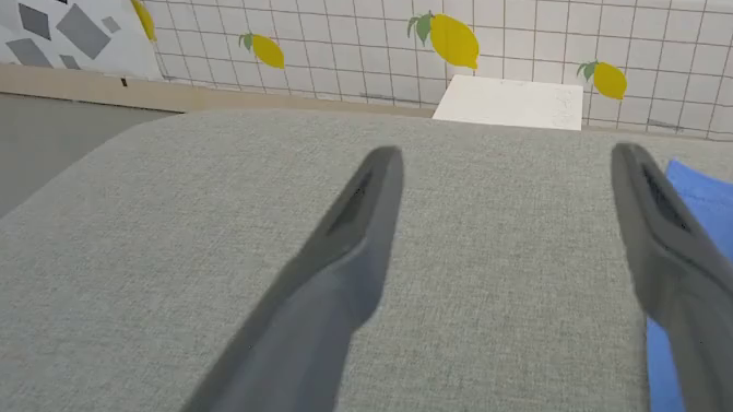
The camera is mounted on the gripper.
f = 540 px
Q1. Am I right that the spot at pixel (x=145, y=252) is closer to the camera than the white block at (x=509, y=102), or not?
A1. yes

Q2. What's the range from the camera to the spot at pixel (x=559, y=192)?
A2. 28.6cm

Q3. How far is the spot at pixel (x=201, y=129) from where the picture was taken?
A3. 41.7cm

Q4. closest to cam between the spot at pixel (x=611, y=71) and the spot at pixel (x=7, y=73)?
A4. the spot at pixel (x=611, y=71)

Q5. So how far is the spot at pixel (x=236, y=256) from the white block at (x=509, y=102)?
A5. 60.3cm

